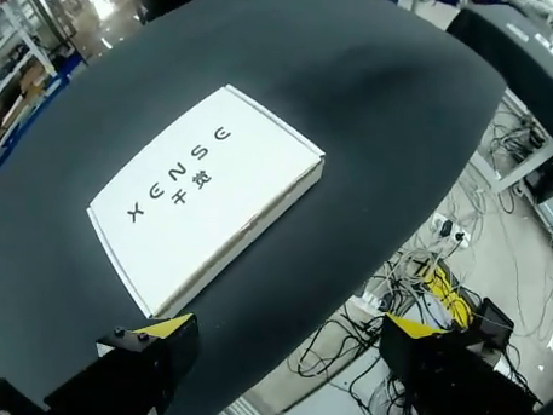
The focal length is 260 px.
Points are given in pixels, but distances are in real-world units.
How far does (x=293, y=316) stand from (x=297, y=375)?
0.755 metres

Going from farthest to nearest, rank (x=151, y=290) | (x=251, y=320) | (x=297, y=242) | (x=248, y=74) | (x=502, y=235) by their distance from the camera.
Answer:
(x=502, y=235), (x=248, y=74), (x=297, y=242), (x=251, y=320), (x=151, y=290)

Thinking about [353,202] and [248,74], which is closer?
[353,202]

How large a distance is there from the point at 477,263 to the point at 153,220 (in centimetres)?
126.7

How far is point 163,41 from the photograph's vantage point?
390mm

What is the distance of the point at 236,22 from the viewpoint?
389 mm

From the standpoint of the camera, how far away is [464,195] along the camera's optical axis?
1.020 metres

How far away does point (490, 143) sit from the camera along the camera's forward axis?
1.115m

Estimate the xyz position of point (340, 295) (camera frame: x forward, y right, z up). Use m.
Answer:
(0.207, 0.055, -0.076)

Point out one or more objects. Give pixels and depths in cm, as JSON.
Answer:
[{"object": "box", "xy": [206, 191], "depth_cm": 20.7}]

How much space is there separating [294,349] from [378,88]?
0.323 meters

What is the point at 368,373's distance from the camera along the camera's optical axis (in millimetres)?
711

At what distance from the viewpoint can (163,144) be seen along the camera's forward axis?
0.229m

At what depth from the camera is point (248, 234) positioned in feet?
0.680

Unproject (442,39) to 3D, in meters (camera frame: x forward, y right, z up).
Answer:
(0.363, 0.337, 0.368)

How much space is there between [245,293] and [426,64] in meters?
0.433

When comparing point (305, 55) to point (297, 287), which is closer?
point (297, 287)

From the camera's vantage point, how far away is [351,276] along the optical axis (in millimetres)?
212
